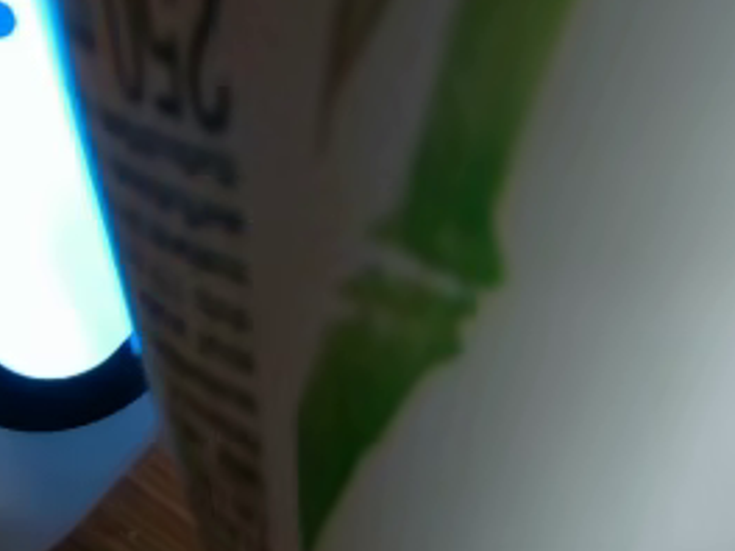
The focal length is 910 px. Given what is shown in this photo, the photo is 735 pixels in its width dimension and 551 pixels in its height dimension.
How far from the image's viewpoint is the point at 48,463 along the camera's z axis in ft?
0.38

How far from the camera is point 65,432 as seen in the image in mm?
115

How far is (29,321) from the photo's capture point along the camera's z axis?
113 millimetres

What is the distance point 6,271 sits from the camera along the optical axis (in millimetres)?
112

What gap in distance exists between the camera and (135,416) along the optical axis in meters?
0.12

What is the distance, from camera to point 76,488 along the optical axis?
0.385 feet
